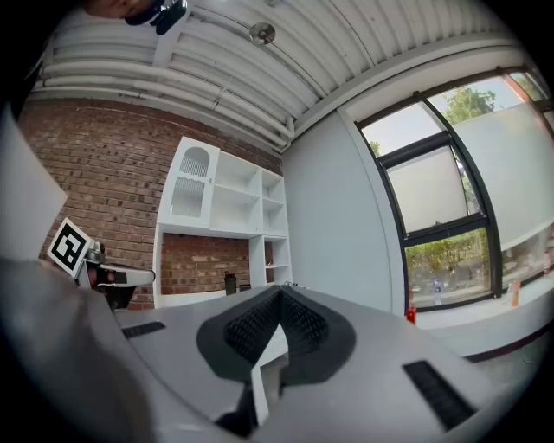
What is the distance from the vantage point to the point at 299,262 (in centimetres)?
140.0

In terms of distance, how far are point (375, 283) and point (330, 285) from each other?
0.40m

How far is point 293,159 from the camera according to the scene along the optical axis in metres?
1.73

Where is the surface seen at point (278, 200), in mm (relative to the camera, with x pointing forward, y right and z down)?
(1337, -11, -223)

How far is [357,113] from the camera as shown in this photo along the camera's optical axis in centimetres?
118.3

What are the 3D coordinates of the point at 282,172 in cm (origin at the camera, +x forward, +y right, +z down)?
(185.8, 4.8, -72.7)

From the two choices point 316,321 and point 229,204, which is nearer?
point 316,321

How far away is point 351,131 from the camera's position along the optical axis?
110.8cm

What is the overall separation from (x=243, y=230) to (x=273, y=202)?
43.4 cm

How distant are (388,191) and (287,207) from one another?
112.1 centimetres

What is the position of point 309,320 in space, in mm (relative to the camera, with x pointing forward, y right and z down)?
(67, 18, 59)

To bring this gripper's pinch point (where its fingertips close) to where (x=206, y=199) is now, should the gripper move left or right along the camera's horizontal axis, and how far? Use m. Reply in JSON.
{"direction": "left", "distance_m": 0.455}

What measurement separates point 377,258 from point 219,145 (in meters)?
1.86

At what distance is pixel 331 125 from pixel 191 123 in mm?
1607

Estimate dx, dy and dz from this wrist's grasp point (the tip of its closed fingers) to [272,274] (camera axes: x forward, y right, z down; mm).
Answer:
(1209, -68, 503)

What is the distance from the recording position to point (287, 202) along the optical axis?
167.9cm

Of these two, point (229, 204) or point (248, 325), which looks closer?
point (248, 325)

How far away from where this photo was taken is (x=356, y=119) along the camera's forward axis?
1.27 m

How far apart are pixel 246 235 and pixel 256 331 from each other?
3.182ft

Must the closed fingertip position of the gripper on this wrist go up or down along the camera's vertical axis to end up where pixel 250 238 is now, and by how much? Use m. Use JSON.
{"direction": "down", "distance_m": 0.094}

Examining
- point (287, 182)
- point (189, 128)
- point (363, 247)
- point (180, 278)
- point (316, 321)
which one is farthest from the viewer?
point (287, 182)

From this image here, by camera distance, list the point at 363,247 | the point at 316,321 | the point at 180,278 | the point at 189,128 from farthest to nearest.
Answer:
the point at 189,128 > the point at 363,247 > the point at 180,278 > the point at 316,321

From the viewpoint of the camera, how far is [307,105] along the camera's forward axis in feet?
4.57

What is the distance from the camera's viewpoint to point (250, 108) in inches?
42.65

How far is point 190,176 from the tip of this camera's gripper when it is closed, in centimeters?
88.9

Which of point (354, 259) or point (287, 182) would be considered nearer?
point (354, 259)

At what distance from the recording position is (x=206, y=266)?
936mm
